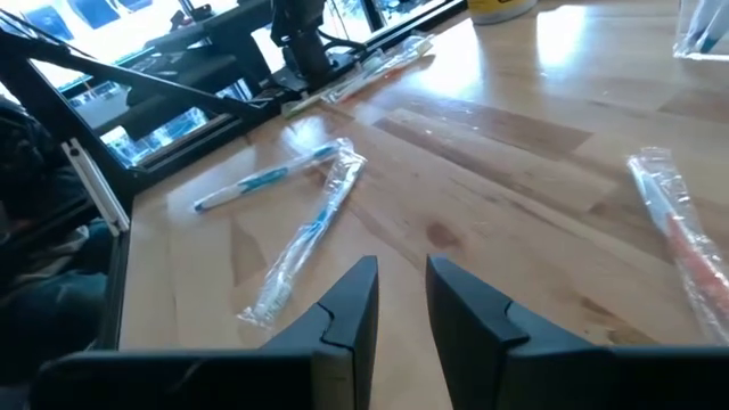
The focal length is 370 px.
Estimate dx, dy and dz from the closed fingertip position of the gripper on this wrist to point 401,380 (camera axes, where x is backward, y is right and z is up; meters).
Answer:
(-0.081, 0.005, -0.073)

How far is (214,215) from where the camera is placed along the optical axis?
1.347ft

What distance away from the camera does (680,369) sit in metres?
0.035

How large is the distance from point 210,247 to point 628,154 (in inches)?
14.27

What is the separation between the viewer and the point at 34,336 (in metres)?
0.864

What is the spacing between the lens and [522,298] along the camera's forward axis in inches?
7.95

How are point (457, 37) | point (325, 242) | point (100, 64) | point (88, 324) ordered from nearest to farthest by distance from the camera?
point (325, 242) → point (100, 64) → point (457, 37) → point (88, 324)

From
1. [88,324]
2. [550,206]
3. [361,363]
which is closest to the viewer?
[361,363]

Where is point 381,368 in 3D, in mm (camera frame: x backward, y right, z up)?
(-199, 5, -89)

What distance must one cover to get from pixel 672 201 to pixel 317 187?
0.284 metres

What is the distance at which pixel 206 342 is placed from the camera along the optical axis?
0.261 m

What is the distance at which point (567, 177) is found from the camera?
0.861 feet

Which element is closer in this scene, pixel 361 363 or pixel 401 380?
pixel 361 363

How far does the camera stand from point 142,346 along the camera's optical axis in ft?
0.922

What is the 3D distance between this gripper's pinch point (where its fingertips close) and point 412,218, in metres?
0.180

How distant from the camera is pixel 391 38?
664 millimetres

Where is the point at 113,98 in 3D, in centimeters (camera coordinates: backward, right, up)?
(-87.0, -61.7, 25.2)

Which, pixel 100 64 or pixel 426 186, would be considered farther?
pixel 100 64

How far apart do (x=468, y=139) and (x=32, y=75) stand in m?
0.525

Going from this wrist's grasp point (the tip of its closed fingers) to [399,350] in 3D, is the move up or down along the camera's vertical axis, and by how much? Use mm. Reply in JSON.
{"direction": "down", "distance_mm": 62}

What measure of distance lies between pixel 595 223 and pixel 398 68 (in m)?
0.426

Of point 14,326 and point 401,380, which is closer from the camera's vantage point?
point 401,380

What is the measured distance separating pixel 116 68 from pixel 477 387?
1.968 ft

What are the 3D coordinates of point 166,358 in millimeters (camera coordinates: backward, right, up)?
(-34, -19, -15)

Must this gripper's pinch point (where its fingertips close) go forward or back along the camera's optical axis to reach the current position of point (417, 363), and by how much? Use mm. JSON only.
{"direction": "forward", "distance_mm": 85}

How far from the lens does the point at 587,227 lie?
0.223 meters

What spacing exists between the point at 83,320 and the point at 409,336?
925 millimetres
